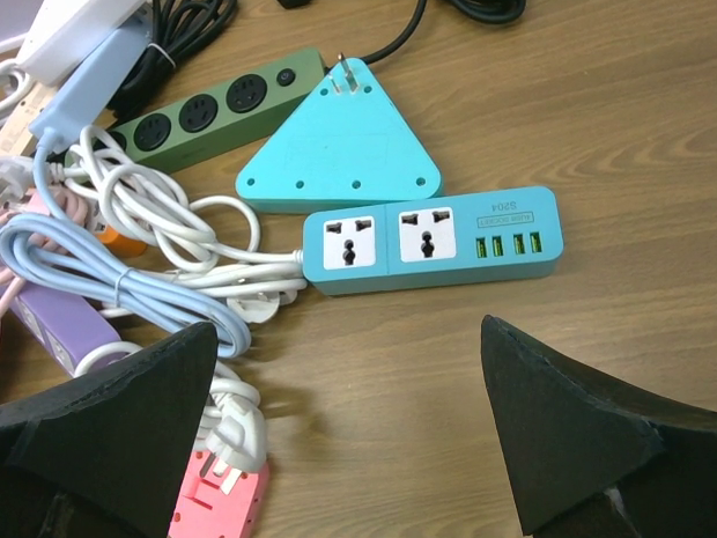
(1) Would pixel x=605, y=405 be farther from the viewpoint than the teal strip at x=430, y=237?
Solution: No.
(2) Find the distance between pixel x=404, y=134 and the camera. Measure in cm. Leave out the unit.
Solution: 32.0
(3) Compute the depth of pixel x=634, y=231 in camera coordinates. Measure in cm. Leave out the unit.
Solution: 28.4
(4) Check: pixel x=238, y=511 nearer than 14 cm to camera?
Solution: No.
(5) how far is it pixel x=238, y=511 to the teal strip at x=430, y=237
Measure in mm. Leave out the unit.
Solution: 207
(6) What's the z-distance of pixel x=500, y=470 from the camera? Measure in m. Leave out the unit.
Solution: 0.262
